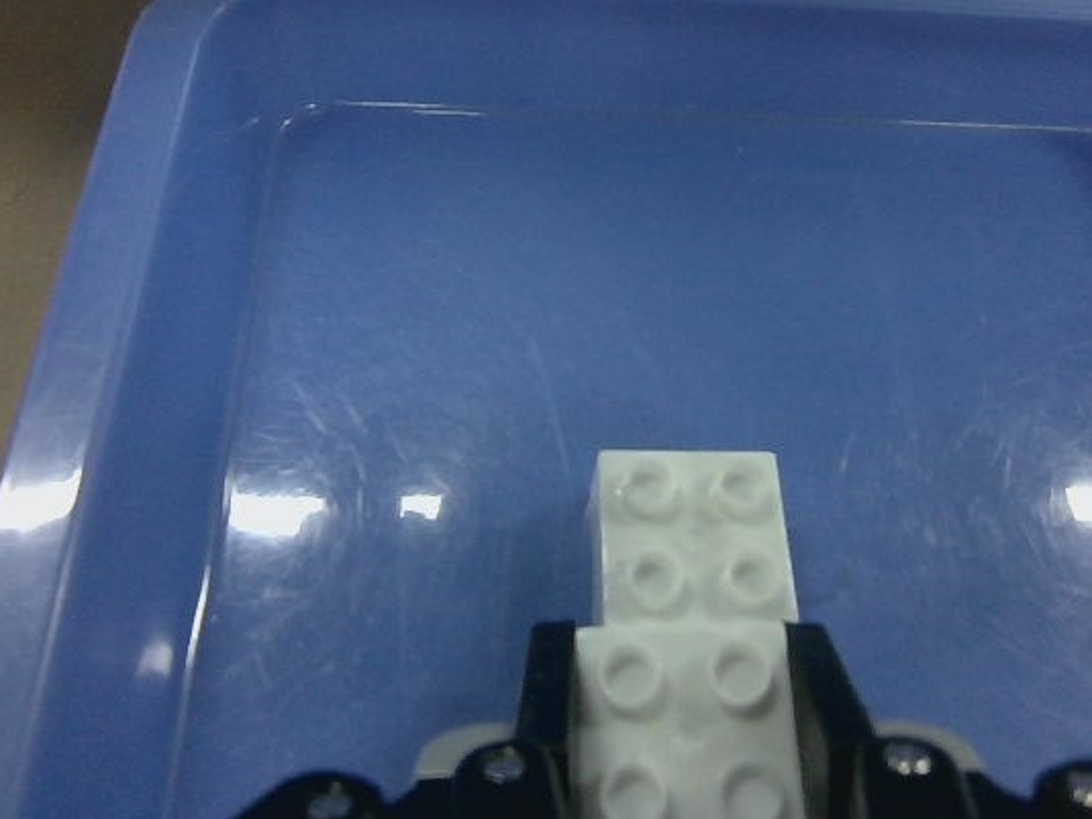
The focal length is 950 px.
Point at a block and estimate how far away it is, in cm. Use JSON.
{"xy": [692, 546], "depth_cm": 16.1}
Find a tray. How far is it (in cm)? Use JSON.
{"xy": [443, 223], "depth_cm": 21.6}
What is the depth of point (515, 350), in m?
0.200
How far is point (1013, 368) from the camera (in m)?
0.211
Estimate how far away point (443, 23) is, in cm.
21.7
